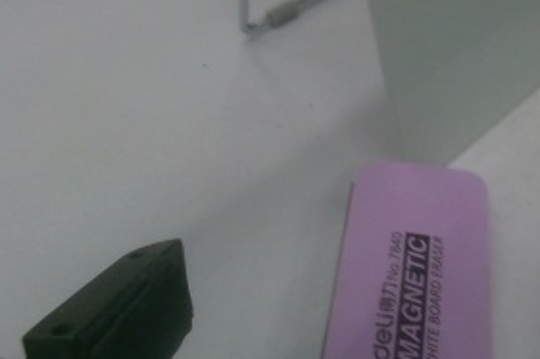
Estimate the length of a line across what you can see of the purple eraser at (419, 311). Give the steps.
Real span ≈ 4.9 cm
Opposite edges: (333, 311), (489, 311)
Apparent span = 489 - 333 = 156 px
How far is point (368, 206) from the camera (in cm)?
15.0
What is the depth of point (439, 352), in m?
0.125
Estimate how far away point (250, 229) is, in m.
0.182
